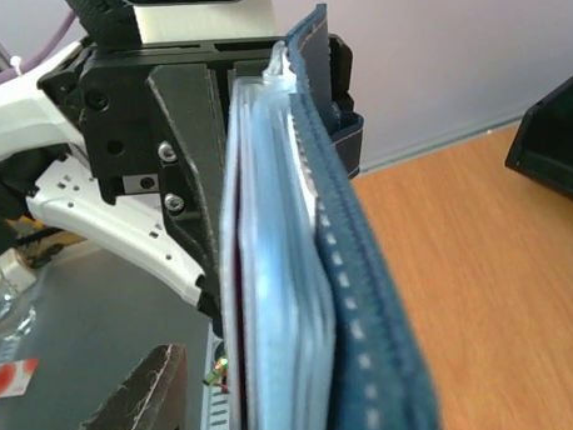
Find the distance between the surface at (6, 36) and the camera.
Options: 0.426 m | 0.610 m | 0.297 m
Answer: 0.610 m
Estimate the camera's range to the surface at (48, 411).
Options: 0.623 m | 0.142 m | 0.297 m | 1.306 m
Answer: 0.623 m
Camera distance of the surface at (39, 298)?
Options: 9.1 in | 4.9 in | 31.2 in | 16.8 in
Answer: 31.2 in
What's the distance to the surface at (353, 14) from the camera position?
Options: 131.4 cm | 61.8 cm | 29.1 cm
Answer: 61.8 cm
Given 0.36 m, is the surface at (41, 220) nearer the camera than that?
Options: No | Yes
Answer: No
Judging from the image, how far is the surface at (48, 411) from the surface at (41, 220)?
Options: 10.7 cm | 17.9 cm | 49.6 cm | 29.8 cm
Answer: 29.8 cm
